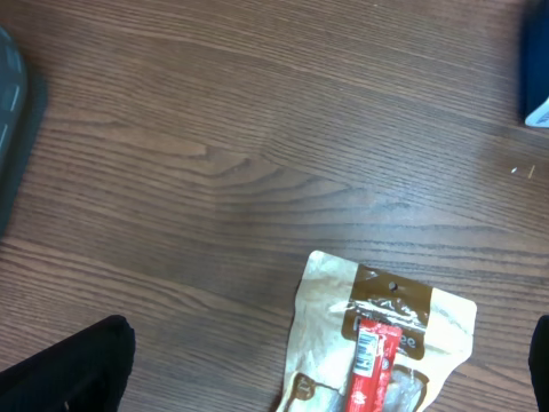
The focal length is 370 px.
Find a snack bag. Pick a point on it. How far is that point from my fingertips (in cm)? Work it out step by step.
Where the fingertips would meet: pixel (323, 338), depth ≈ 9.5 cm
Snack bag: pixel (351, 293), depth ≈ 31.7 cm
Ahead = object depth − fingertip depth = 31.7 − 9.5 = 22.2 cm
Right of the fingertips ≈ 2.2 cm
Down from the fingertips ≈ 4.0 cm
Total distance = √(ahead² + right² + down²) = √(22.2² + 2.2² + 4.0²) = 22.7 cm
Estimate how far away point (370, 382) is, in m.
0.291
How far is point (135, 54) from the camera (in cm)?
33.5
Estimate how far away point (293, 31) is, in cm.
33.8
